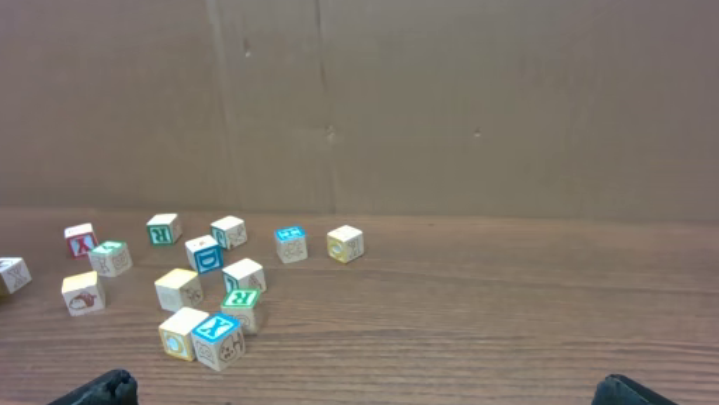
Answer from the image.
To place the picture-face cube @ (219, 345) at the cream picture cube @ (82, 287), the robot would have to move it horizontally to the left in the image.
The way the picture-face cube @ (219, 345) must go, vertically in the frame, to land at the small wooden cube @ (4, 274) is up.
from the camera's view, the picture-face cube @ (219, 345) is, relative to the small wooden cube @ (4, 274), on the right.
